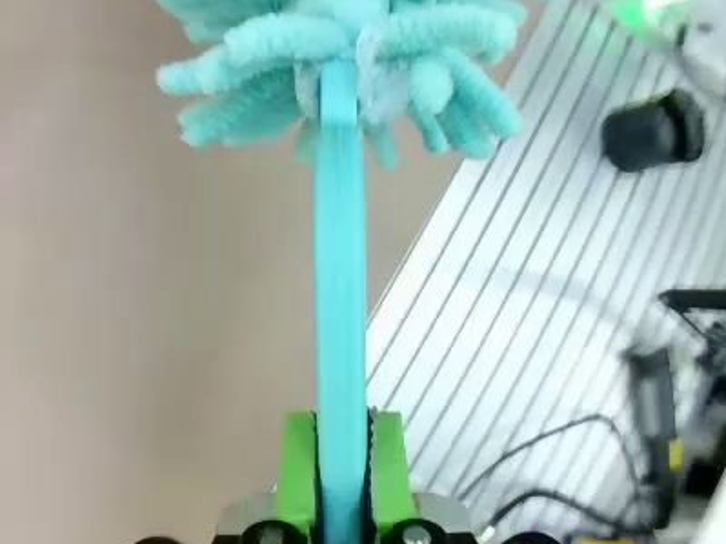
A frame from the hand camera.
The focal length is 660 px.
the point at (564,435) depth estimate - 28.4 inches
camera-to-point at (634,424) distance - 29.5 inches
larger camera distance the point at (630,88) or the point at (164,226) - the point at (630,88)
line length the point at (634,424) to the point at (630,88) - 16.1 inches
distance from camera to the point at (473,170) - 26.9 inches
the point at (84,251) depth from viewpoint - 17.0 inches
